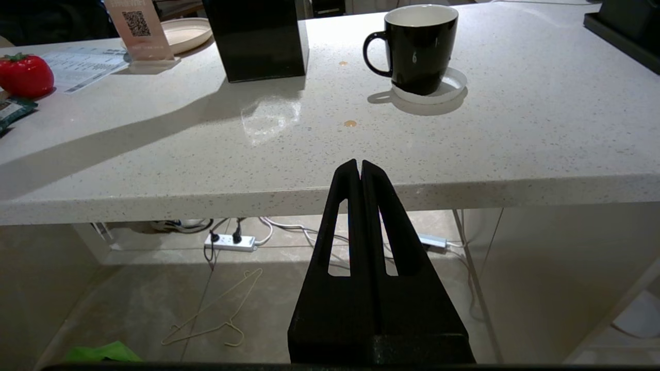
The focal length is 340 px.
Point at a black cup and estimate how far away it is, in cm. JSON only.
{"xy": [418, 35], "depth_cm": 39.8}
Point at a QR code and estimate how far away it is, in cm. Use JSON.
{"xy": [134, 17], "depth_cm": 56.4}
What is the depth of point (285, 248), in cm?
137.7
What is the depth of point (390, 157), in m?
0.36
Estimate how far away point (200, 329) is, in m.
1.18
